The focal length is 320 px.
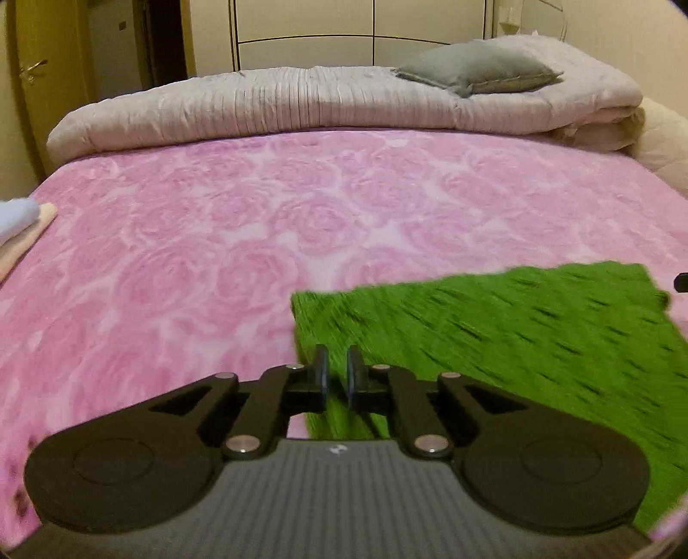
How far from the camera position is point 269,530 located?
0.037 m

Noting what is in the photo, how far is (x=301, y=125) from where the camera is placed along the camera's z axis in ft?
2.149

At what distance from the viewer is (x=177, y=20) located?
6.479ft

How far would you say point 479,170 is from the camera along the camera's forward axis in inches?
21.04

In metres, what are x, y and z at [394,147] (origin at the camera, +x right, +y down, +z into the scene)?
(0.114, -0.252, 0.593)

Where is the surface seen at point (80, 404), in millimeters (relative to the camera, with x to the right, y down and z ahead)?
(-203, 102, 178)

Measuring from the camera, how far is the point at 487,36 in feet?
5.368

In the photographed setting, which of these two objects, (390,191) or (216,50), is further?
(216,50)

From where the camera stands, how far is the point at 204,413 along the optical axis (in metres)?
0.068

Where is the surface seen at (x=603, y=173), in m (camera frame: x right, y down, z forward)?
(0.706, -0.268, 0.601)

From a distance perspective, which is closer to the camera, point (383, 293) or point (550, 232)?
point (383, 293)

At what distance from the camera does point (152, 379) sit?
0.683ft

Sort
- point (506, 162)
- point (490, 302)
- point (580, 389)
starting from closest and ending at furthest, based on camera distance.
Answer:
point (580, 389)
point (490, 302)
point (506, 162)

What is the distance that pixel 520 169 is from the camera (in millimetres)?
555

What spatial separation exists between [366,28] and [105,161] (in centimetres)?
176.5

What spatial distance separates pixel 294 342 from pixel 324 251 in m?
0.130

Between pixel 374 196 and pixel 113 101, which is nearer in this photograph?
pixel 374 196

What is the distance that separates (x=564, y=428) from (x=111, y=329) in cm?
32.4

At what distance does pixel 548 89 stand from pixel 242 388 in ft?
3.442

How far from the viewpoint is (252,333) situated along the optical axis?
0.251 m

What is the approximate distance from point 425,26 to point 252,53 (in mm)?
1134

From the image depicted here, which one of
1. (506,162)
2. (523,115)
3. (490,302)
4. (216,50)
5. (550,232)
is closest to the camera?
(490,302)

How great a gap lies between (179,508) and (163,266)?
332 millimetres
